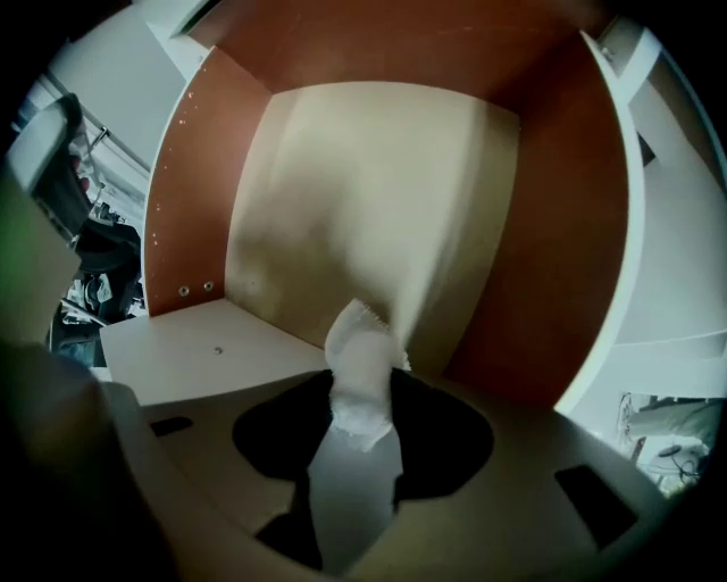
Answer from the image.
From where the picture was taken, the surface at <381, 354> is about 4.1 in away.
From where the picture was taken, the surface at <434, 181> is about 4.4 in away.
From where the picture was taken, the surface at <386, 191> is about 4.8 in away.
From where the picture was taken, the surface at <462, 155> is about 4.0 in away.
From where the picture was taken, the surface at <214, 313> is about 6.4 in away.
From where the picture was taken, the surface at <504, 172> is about 3.7 in away.
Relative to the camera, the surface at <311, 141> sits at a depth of 5.0 in.
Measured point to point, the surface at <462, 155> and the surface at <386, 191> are 2.7 in apart.
